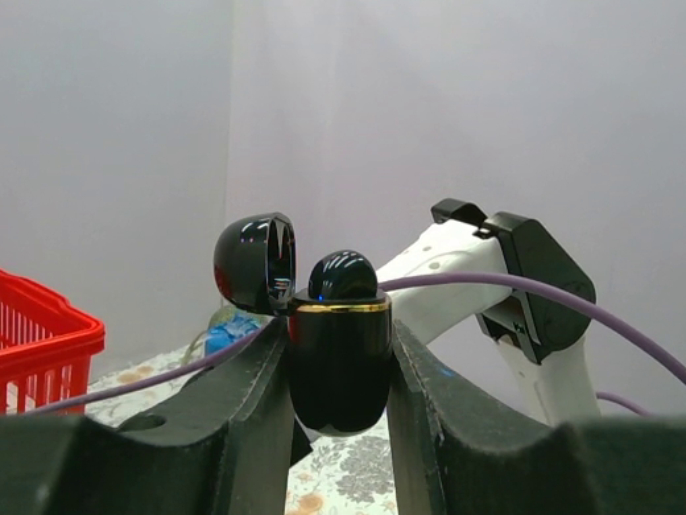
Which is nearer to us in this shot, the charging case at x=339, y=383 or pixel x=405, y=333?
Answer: the charging case at x=339, y=383
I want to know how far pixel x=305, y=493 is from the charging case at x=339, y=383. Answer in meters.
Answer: 0.610 metres
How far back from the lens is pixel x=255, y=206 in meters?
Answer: 1.076 metres
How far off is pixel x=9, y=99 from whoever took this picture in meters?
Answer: 0.722 metres
